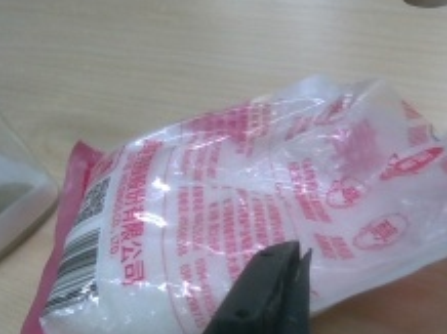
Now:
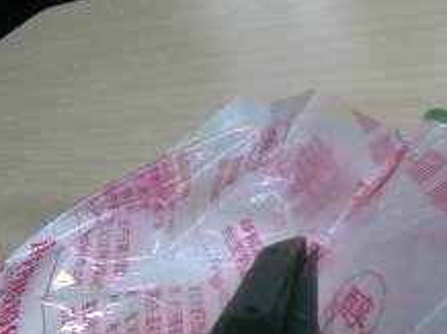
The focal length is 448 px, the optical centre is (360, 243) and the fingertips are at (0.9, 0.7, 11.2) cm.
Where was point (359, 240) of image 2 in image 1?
[392, 193]
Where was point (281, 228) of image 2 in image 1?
[332, 170]
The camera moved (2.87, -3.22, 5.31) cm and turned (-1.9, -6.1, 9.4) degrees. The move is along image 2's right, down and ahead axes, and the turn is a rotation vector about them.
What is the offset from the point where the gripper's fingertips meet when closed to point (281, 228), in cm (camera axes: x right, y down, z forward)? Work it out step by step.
In image 1: (332, 170)
Lens distortion: small
With the camera's turn undone = (332, 170) rotated by (1.9, 6.1, -9.4) degrees = (367, 157)
Disparity in x = 367 − 281 = 86 px
Pixels from centre = 367 − 360 = 7 px
Depth = (focal length × move right − pixels from centre × move ahead) / disparity = (448 × 2.87 − 7 × 5.31) / 86 = (1285.76 − 37.17) / 86 = 1248.59 / 86 = 14.5 cm
Right of the camera = (x − centre x) × depth / focal length = (281 − 360) × 14.5 / 448 = -2.6 cm
Down from the camera = (y − centre y) × depth / focal length = (228 − 243) × 14.5 / 448 = -0.5 cm
Offset = (right, down, depth) − fingertips = (-2.6, -0.5, 14.5) − (0.9, 0.7, 11.2) = (-3.5, -1.2, 3.3) cm
If I closed now, would that point be between the fingertips? no
